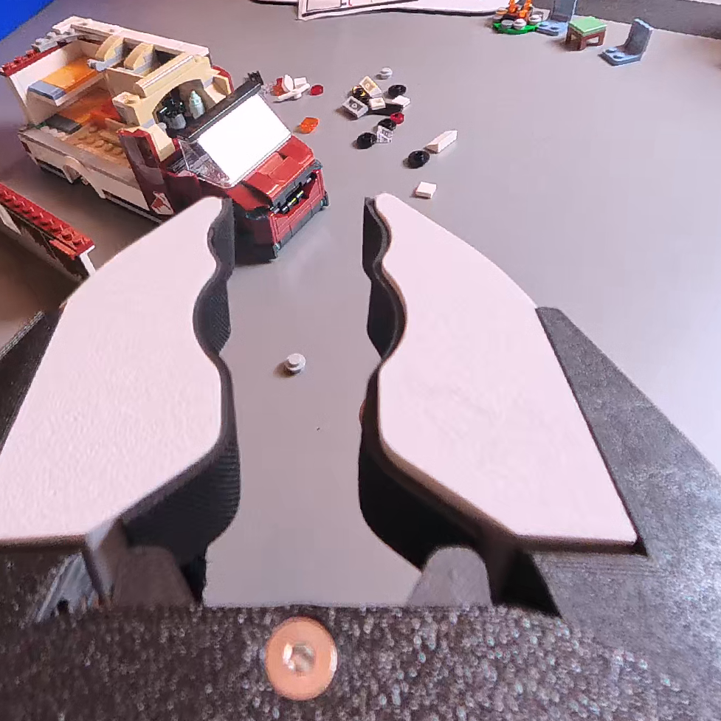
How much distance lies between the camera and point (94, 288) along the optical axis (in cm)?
9.3

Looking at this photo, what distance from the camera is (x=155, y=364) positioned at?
0.271ft

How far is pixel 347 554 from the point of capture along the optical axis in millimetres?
197

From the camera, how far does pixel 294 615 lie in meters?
0.058

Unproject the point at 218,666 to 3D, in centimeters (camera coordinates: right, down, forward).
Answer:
(-1.2, 2.4, 5.4)

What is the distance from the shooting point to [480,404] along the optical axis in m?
0.082

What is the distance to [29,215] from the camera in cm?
24.6

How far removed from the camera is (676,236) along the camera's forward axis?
262mm

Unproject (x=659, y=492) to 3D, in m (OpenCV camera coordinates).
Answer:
(0.033, 0.013, 0.075)

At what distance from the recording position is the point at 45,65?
29.3cm

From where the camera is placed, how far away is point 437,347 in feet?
0.293

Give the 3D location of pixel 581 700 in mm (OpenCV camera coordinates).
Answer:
(17, 25, 56)
